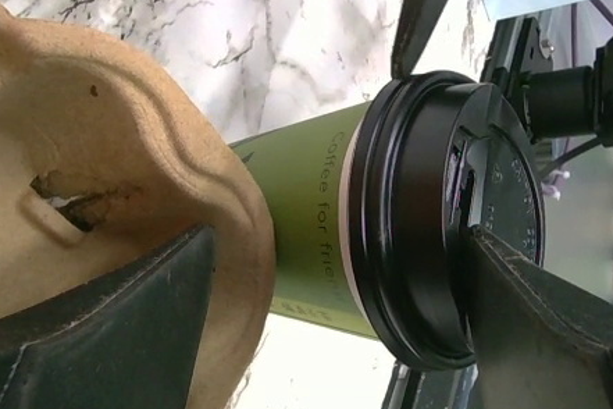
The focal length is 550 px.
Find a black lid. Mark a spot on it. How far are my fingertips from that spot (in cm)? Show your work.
Where the fingertips would meet: at (334, 238), depth ≈ 14.9 cm
Black lid: at (442, 159), depth ≈ 13.3 cm
Forward = object depth − fingertip depth = 13.3 − 14.9 = -1.6 cm
Right of the fingertips ≈ 2.7 cm
Down from the fingertips ≈ -2.1 cm
Distance = √(forward² + right² + down²) = √((-1.6)² + 2.7² + (-2.1)²) = 3.8 cm
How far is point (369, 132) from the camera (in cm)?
14.0
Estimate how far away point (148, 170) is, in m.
0.137
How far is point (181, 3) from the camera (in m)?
0.219
